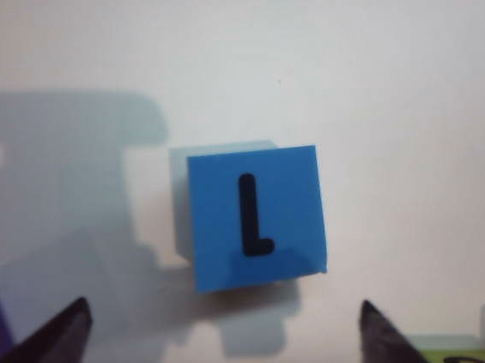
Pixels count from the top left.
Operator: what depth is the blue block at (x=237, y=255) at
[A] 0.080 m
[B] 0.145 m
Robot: [B]
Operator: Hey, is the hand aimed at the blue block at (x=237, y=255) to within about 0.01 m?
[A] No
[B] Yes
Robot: [A]
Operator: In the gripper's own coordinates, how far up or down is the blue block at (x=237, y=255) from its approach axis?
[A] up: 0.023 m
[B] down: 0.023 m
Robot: [B]
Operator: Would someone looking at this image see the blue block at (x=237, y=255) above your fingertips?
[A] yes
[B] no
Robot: [A]
